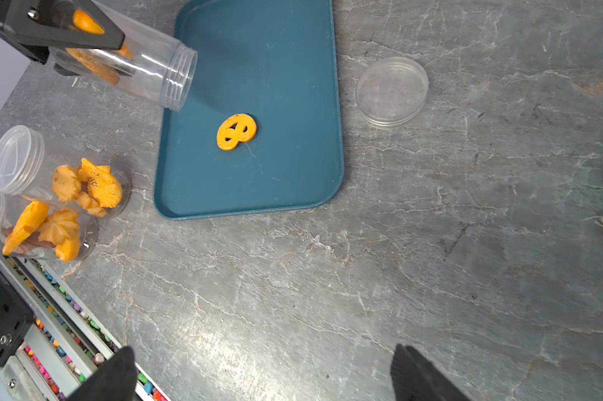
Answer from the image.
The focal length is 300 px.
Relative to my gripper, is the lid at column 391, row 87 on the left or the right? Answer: Going by the photo, right.
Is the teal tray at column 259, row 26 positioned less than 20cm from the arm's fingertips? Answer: nope
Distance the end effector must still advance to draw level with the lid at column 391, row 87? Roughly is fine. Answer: Roughly 25cm ahead of the tips.
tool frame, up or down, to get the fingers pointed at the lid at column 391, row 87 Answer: It's up in the gripper's frame.
